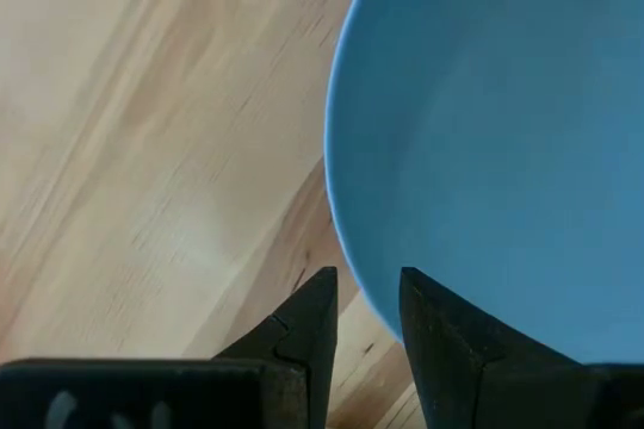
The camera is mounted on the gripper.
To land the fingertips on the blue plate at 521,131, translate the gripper 6 cm right, 4 cm up and 5 cm forward.
